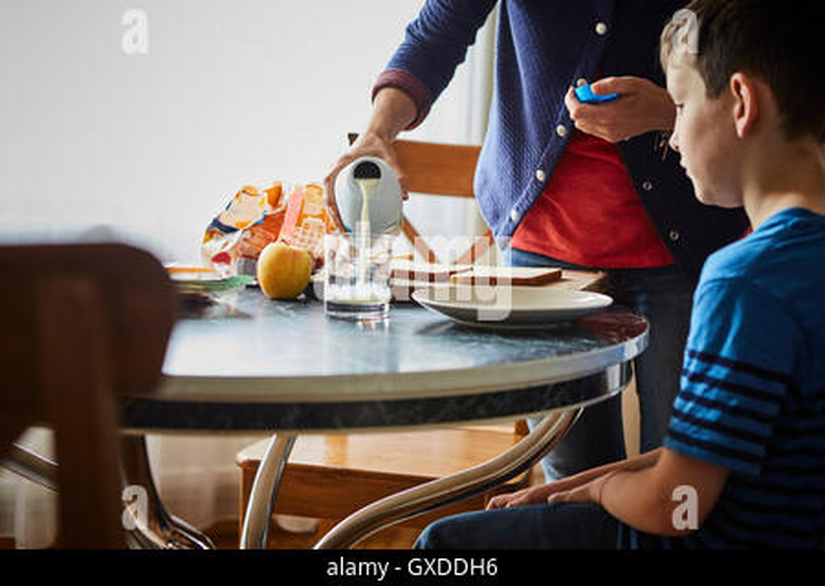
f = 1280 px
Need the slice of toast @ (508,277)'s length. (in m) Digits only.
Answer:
0.15
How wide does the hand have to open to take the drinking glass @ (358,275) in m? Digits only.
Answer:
0.08
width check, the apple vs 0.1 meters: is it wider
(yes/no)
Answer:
no
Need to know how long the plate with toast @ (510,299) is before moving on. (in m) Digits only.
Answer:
0.25
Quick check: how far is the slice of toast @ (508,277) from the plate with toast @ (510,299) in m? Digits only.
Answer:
0.11
